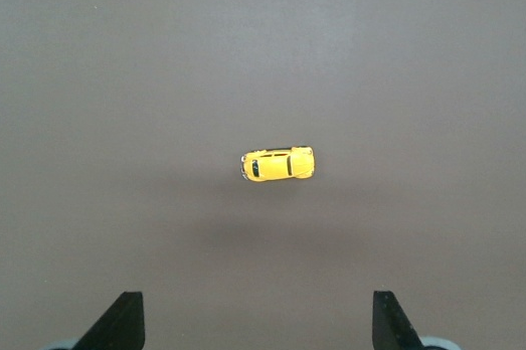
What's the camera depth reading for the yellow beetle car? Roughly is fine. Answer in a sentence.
In this image, the depth of the yellow beetle car is roughly 568 mm.
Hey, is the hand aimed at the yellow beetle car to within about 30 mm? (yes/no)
Yes
